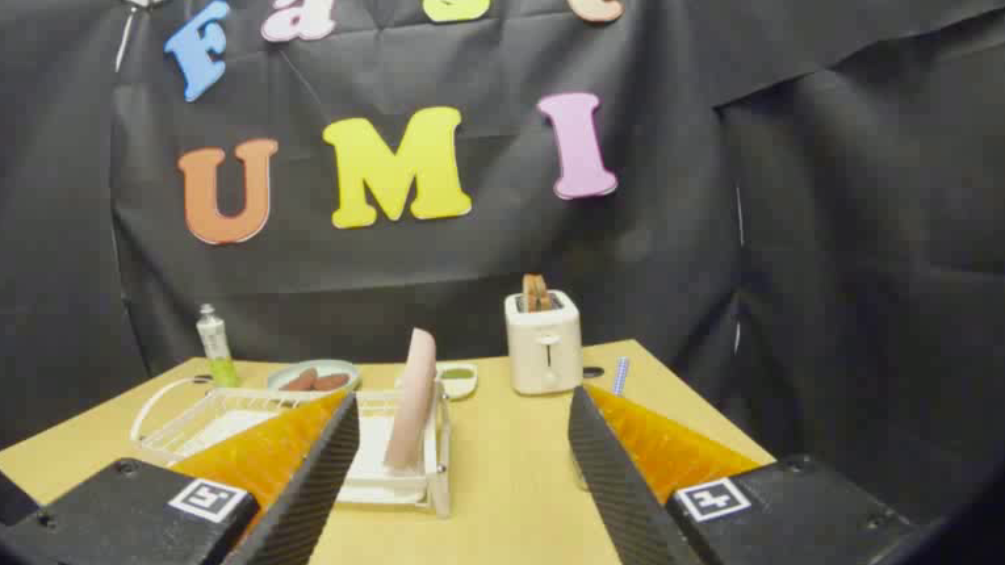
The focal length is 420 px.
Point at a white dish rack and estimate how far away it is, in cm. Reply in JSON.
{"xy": [401, 478], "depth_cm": 36.0}
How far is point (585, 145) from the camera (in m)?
1.026
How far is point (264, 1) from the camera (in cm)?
98.9
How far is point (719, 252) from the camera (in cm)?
100.3
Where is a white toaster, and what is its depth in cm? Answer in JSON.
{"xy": [543, 340], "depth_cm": 68.9}
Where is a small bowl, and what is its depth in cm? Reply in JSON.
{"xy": [457, 381], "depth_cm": 75.8}
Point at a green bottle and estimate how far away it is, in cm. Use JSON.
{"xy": [216, 344], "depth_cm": 72.9}
